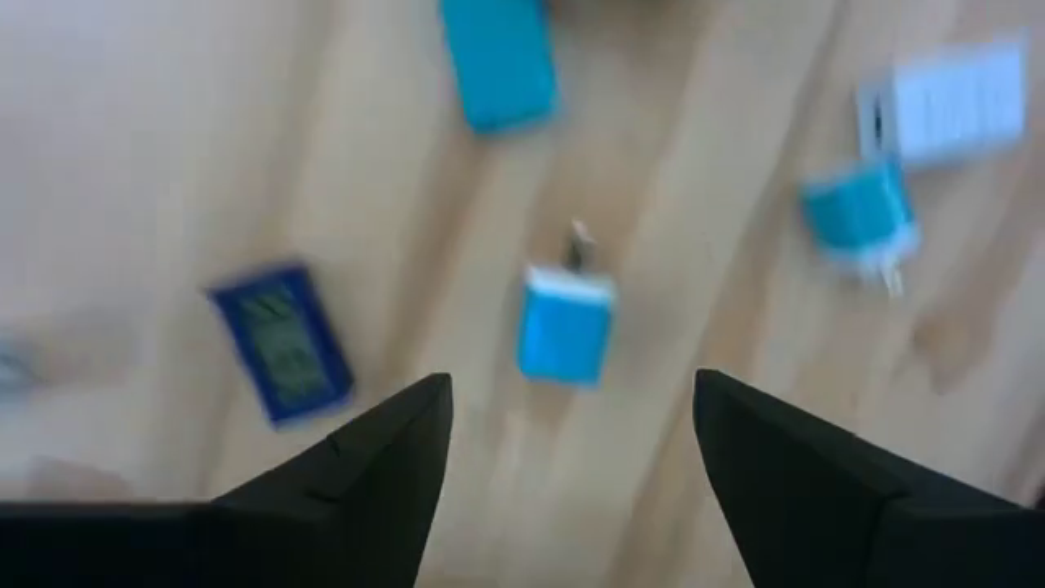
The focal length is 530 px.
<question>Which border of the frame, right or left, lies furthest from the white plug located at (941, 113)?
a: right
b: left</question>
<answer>b: left</answer>
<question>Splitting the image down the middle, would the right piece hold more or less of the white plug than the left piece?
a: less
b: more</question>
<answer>b: more</answer>
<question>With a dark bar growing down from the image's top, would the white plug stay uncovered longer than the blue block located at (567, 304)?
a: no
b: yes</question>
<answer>a: no</answer>
